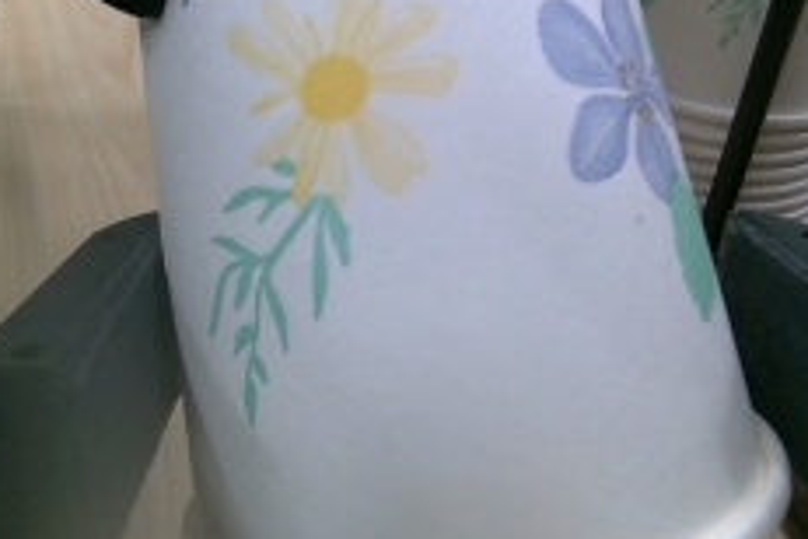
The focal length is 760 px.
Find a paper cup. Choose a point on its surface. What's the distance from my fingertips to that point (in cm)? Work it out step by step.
Where the fingertips would meet: at (447, 253), depth ≈ 11.2 cm
Paper cup: at (487, 460), depth ≈ 6.1 cm
Forward = object depth − fingertip depth = 6.1 − 11.2 = -5.1 cm
Right of the fingertips ≈ -0.1 cm
Down from the fingertips ≈ 1.4 cm
Total distance = √(forward² + right² + down²) = √((-5.1)² + (-0.1)² + 1.4²) = 5.3 cm
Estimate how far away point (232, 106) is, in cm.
6.5
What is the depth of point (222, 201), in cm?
6.7
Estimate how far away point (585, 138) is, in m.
0.064
